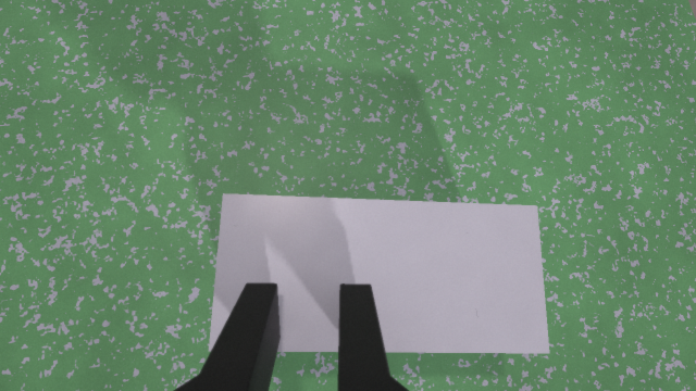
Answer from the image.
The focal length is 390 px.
From the viewpoint of this photo, pixel (226, 80) is 208 millimeters away.
The block located at (407, 261) lies at roughly 136 millimeters from the camera.
Relative to the camera, pixel (666, 203) sits at a depth of 215 millimeters.
The block located at (407, 261) and pixel (46, 339) sit about 164 millimeters from each other.
The direct distance between pixel (666, 203) and pixel (226, 80) works out to 246 millimeters.
The actual distance between pixel (107, 167) and pixel (440, 385) is close to 191 millimeters.
The depth at pixel (56, 390) is 171 millimeters.
